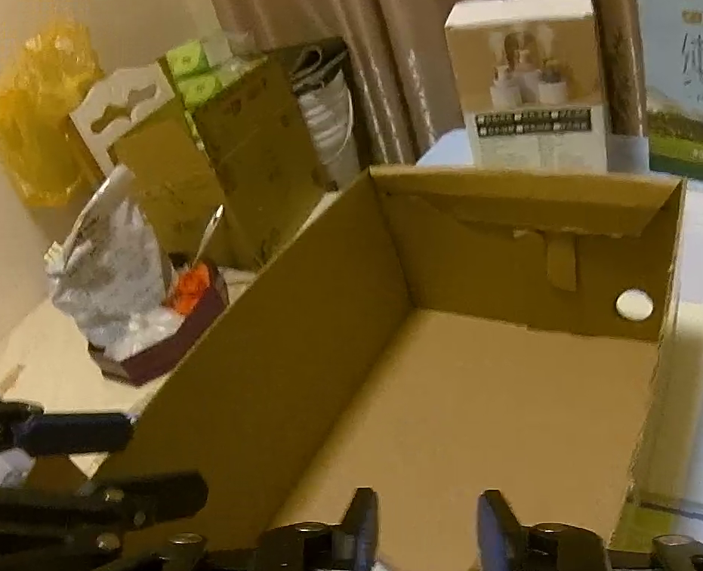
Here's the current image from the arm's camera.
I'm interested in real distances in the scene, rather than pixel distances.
Distance (point (420,268), point (124,9)): 169.5 centimetres
depth to point (42,557): 11.7 centimetres
farther from lens, point (186,334) or point (473,125): point (186,334)
farther item, point (673,41) vs point (124,9): point (124,9)
Euclidean point (673,41)–point (42,557): 55.8 centimetres
